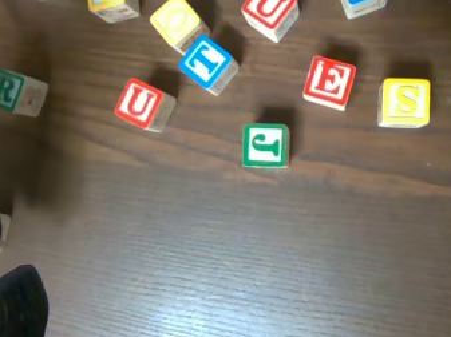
> Putting the red-faced cube @ (331, 72) into the spot the yellow cube @ (406, 92) currently occupies means moving it which way in the image, left or right?
right
> If a detector's box for the yellow cube @ (406, 92) landed squarely on the red-faced cube @ (331, 72), is the box displaced to the left or right of where it belongs?
left
